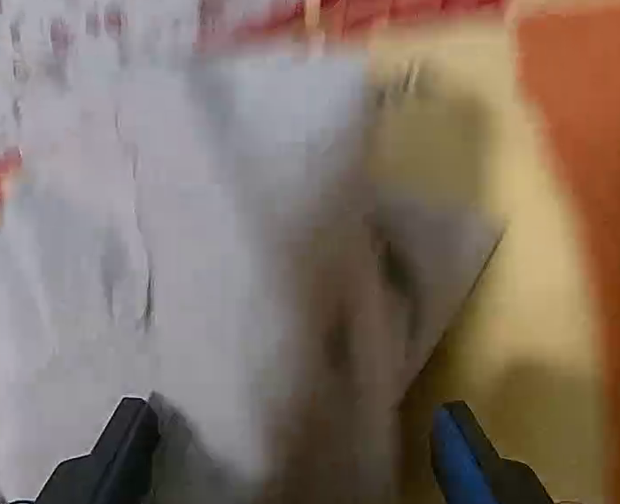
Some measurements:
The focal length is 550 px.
Q: More than 9cm between the camera and point x=563, y=17? (yes/no)
A: Yes.
Q: Could you estimate how far point x=422, y=339 is from the camera?
A: 15.4cm.
Q: Estimate the distance between the camera and point x=43, y=77.
A: 46.5cm.
Q: Please report the distance between the lens and point x=50, y=68.
A: 45.5cm.
